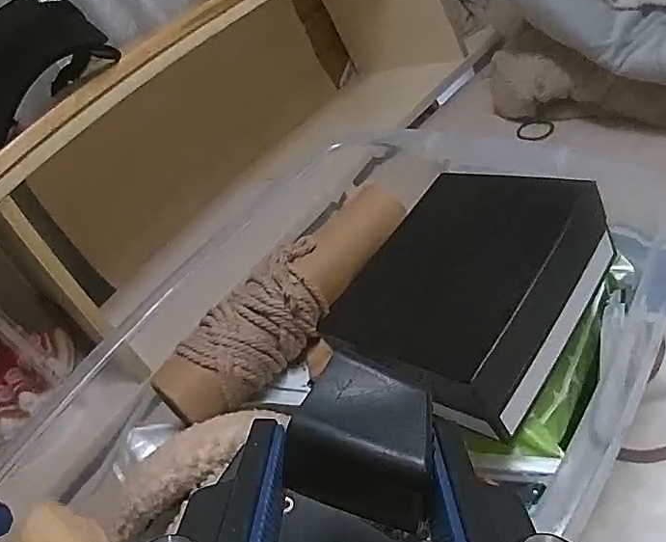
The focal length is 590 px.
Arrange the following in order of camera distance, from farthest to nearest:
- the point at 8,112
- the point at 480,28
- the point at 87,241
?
the point at 480,28, the point at 87,241, the point at 8,112

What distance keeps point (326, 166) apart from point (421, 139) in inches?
2.76

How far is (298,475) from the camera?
112 mm

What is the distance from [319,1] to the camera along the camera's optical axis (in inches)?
39.67

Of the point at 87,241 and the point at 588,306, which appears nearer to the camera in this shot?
the point at 588,306

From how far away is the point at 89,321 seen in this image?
0.564m

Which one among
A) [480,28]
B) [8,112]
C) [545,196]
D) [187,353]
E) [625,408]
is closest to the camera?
[625,408]

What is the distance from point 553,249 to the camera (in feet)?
0.758

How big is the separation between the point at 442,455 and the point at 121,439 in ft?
0.908

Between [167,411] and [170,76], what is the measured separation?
2.117ft

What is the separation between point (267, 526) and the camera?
88 mm

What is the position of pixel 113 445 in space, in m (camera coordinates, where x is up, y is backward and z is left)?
(-0.103, -0.328, 0.132)

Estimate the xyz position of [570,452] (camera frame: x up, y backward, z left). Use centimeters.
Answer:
(-6.6, -19.7, -8.6)

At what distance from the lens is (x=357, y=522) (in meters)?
0.184

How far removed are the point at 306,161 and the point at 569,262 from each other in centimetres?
22.6

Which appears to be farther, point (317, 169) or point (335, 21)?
point (335, 21)

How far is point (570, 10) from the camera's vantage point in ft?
1.917

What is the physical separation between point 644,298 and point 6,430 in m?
0.638

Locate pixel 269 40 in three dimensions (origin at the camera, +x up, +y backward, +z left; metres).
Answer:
(0.392, -0.955, 0.110)

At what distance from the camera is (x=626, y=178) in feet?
0.958

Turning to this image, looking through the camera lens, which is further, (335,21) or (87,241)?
(335,21)

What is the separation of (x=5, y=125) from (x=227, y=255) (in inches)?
11.34

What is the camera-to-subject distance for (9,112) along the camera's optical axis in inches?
18.50
